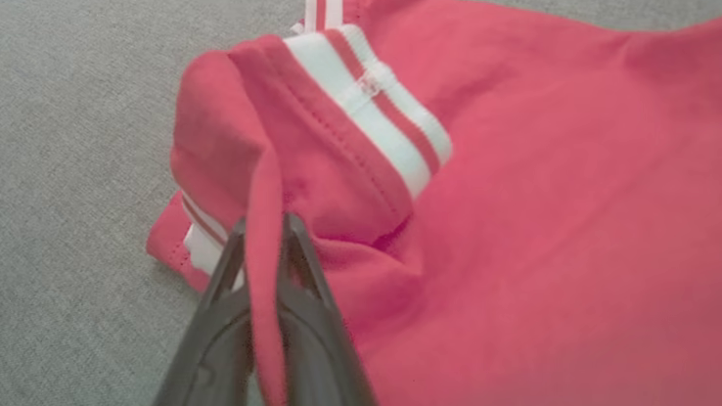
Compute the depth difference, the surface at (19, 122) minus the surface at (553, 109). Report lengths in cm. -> With the surface at (553, 109) set to zero depth, the surface at (19, 122) sits at 5.8 cm.
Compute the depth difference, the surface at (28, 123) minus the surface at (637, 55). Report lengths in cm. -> With the surface at (637, 55) set to zero depth, the surface at (28, 123) sits at 5.1 cm.
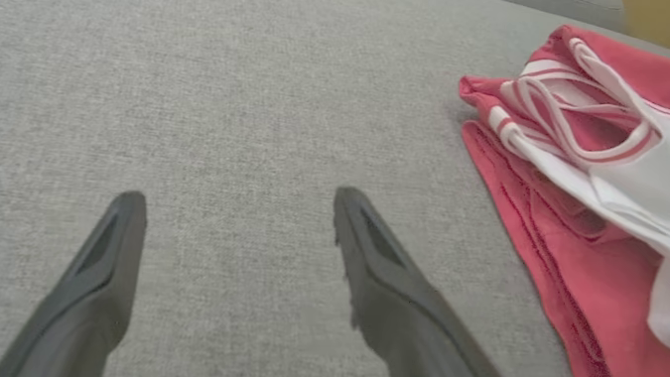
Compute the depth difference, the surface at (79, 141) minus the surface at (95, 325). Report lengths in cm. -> With the surface at (95, 325) set to zero depth, the surface at (79, 141) sits at 9.6 cm.
